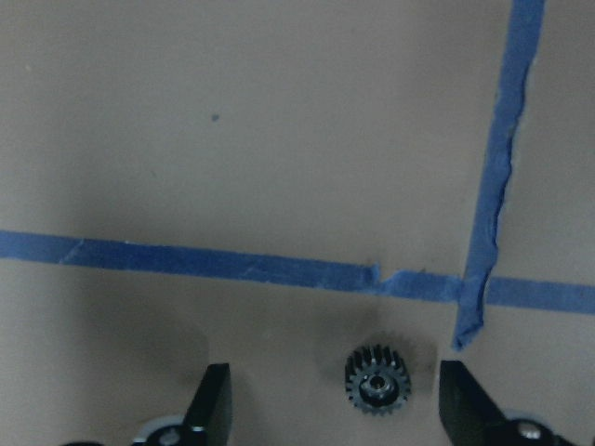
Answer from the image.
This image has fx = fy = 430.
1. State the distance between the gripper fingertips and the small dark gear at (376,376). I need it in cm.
Roughly 2.0 centimeters.
